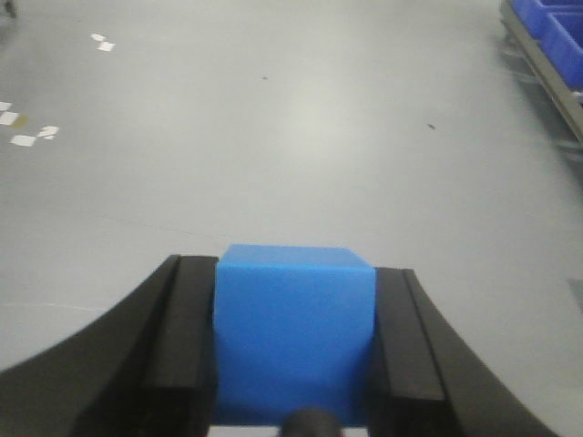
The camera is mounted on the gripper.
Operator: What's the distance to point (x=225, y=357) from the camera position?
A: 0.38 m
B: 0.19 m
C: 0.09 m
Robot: C
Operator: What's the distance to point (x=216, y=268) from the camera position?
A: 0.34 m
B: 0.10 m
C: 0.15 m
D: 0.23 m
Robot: B
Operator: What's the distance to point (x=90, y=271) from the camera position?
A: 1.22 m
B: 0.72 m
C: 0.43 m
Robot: A
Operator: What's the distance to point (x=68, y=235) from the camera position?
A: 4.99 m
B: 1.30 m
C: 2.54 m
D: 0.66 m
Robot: B
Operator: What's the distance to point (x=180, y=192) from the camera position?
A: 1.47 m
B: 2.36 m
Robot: A
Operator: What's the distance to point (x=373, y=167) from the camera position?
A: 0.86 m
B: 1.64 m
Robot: B
